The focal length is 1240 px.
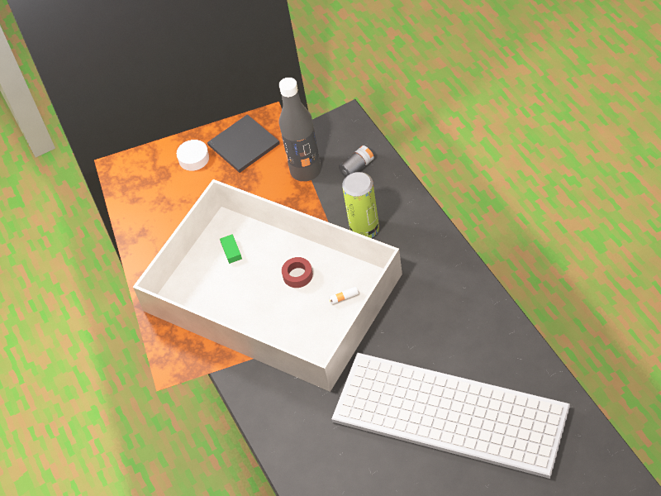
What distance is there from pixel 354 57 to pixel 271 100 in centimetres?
70.7

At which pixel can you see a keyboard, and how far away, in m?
(453, 414), 1.982 m

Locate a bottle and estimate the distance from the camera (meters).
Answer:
(298,134), 2.221 meters

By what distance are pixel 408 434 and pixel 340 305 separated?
283mm

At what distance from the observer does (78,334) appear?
118.04 inches

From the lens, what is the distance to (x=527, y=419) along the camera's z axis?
1962 millimetres

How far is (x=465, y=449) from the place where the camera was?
6.388 ft

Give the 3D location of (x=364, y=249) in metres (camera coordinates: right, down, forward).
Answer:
(0.060, 0.002, 2.165)

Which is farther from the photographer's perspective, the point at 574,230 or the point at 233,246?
the point at 574,230

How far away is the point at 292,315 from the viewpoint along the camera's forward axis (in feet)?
7.048

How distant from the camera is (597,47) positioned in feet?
11.009

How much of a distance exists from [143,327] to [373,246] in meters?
0.427

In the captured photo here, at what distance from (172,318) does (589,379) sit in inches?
41.65

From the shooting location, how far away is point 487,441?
76.76 inches

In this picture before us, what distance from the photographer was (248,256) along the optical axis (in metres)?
2.234

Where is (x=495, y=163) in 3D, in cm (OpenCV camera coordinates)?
(41.9, -21.5, 316.0)

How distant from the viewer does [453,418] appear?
6.489 ft

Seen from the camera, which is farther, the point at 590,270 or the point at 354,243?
the point at 590,270

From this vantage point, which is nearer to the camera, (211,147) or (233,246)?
(233,246)
